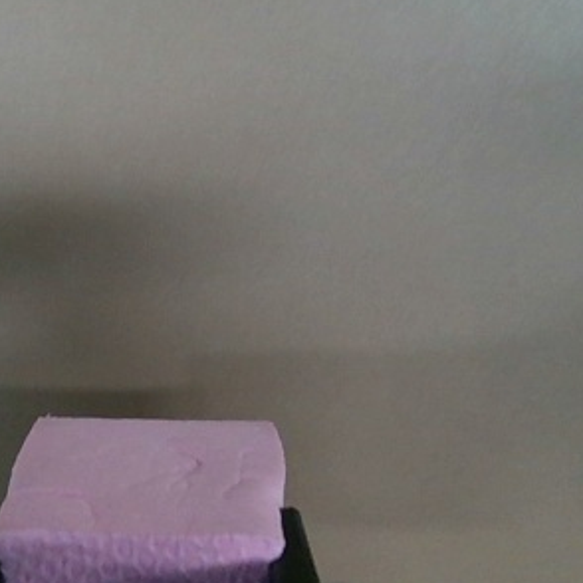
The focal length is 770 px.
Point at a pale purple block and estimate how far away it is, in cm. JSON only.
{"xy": [139, 528], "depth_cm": 13.0}
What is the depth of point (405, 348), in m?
0.25
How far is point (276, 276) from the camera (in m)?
0.25
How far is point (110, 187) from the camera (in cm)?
24.8
